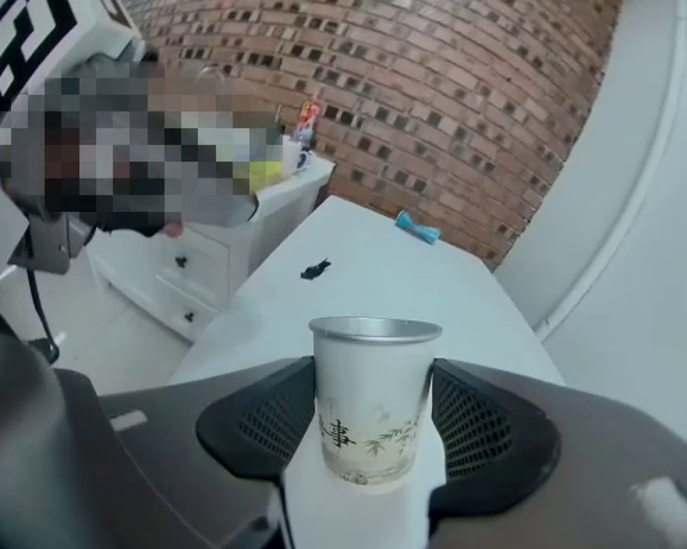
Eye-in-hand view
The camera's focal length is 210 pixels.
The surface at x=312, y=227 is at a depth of forty-four centimetres.
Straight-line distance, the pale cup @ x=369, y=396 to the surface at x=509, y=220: ninety-seven centimetres.
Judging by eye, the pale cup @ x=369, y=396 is eight centimetres from the camera.
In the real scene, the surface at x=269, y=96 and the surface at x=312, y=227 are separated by sixty-five centimetres, point to point.
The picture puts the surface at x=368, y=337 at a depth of eight centimetres.
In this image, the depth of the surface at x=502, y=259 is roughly eighty centimetres.
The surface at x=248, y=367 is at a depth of eighteen centimetres.
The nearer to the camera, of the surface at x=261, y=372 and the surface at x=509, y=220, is the surface at x=261, y=372.
